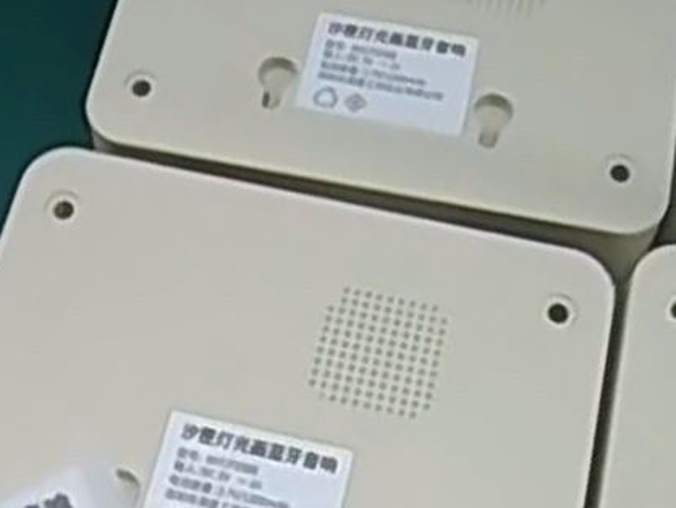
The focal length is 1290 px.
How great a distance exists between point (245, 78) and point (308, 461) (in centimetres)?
9.6

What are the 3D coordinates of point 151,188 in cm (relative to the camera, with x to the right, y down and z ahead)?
(-4.4, -1.5, 30.2)

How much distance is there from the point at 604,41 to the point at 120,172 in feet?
0.40

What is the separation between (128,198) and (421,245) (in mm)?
69

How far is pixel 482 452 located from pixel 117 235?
0.10 meters

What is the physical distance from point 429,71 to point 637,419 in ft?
0.32

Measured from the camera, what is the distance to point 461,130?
0.31 m

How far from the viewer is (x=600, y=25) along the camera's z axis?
31.8 cm

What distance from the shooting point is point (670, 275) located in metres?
0.29

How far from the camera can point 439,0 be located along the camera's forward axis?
322 mm

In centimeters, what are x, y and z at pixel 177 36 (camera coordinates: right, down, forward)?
(-4.0, -5.4, 31.7)

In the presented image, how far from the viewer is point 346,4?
1.051 feet

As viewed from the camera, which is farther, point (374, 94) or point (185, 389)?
point (374, 94)

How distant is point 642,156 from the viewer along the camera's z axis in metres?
0.30

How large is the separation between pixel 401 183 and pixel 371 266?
22 millimetres

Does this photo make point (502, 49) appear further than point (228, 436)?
Yes

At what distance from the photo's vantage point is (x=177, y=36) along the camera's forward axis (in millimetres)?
317

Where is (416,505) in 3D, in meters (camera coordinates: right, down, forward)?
(0.017, 0.053, 0.273)

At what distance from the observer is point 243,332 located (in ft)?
0.94

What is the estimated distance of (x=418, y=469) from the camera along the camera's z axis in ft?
0.90
